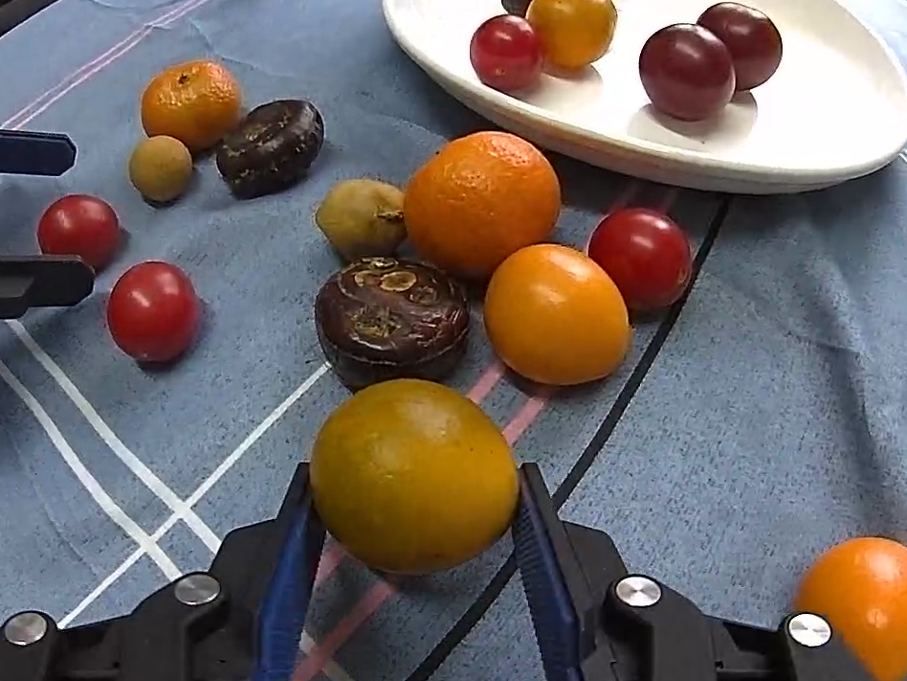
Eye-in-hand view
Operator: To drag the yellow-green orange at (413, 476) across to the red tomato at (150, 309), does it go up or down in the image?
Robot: up
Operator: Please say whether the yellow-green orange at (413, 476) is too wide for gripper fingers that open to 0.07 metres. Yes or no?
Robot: no
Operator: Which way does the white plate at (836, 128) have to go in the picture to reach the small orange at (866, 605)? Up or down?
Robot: down
